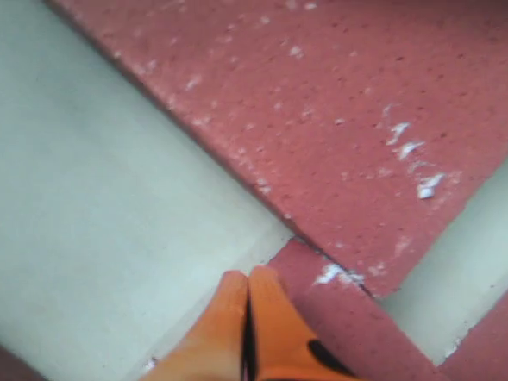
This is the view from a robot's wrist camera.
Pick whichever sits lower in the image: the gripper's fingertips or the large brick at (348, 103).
In the image, the gripper's fingertips appear lower than the large brick at (348, 103).
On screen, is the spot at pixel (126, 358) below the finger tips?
Yes.
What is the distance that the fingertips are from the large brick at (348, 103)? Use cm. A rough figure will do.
The fingertips are 8 cm from the large brick at (348, 103).
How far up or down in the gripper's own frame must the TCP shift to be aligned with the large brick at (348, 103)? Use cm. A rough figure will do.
The up/down offset of the large brick at (348, 103) from the tool axis, in the gripper frame, is 5 cm up.
